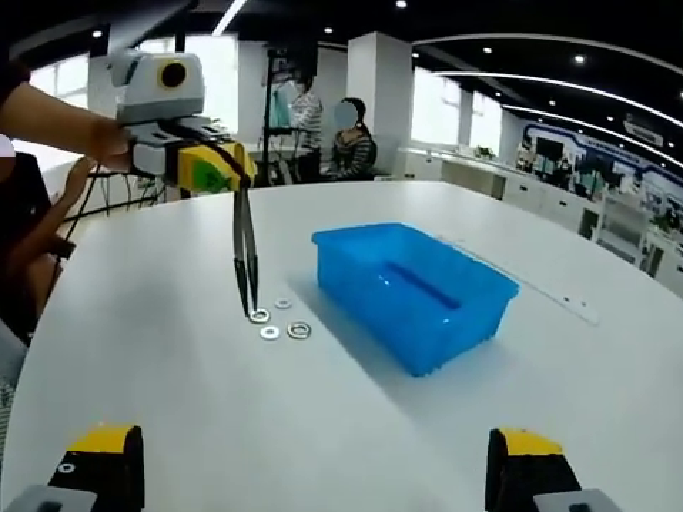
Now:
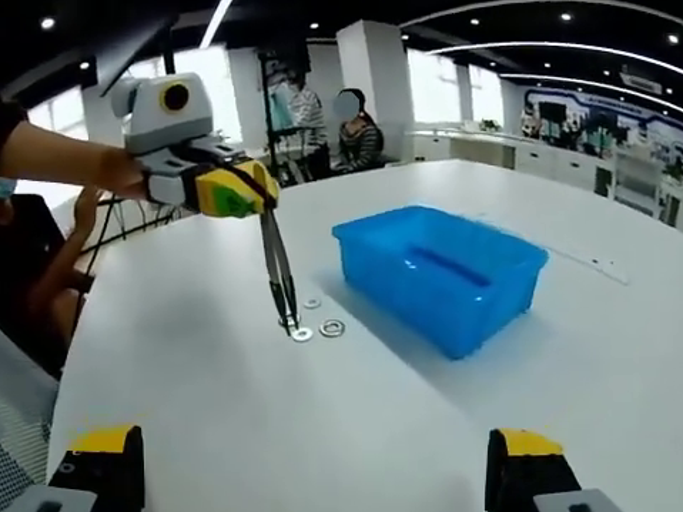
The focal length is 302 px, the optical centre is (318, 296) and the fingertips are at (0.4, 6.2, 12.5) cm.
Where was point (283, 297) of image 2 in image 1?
[245, 277]
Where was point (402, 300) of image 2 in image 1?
[372, 312]
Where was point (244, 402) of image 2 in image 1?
[206, 393]
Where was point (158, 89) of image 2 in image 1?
[158, 64]
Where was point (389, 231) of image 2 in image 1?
[368, 244]
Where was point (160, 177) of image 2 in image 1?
[144, 146]
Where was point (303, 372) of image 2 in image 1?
[266, 371]
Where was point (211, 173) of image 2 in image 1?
[194, 148]
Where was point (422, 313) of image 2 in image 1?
[389, 327]
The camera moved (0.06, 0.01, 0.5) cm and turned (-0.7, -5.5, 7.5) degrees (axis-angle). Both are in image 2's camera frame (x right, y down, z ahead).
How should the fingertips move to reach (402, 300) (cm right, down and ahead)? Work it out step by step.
Same point in image 1: (372, 312)
Lens distortion: small
With the camera's turn undone = (372, 312) rotated by (0.7, 5.5, -7.5) degrees = (404, 299)
Shift in x = 404 - 402 = 2 px, too small to triangulate
Depth by eye ~ 22.2 cm
Right of the camera ~ 6.4 cm
Down from the camera ~ 0.3 cm
Offset = (right, down, depth) - fingertips = (6.4, 0.3, 22.2) - (0.4, 6.2, 12.5) = (6.0, -5.9, 9.7) cm
Would closing now pinch that exact spot? no
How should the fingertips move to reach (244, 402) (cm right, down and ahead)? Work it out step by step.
Same point in image 1: (206, 393)
Lens distortion: small
With the camera's turn undone = (206, 393) rotated by (0.7, 5.5, -7.5) degrees = (251, 398)
Shift in x = 251 - 244 = 7 px, too small to triangulate
Depth by eye ~ 18.2 cm
Right of the camera ~ -4.7 cm
Down from the camera ~ 6.8 cm
Offset = (right, down, depth) - fingertips = (-4.7, 6.8, 18.2) - (0.4, 6.2, 12.5) = (-5.1, 0.6, 5.7) cm
Would closing now pinch that exact spot? no
